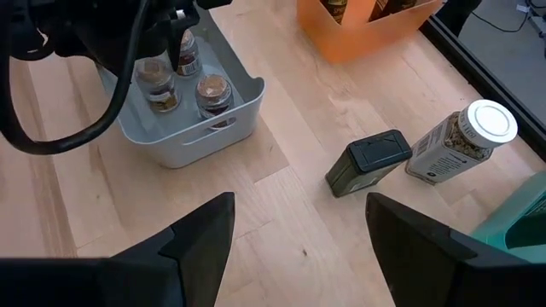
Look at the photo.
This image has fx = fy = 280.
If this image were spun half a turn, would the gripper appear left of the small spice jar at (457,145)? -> no
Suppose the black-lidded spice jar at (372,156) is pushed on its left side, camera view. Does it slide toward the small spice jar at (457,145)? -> yes
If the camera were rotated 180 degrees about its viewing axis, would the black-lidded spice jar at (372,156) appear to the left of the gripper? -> yes
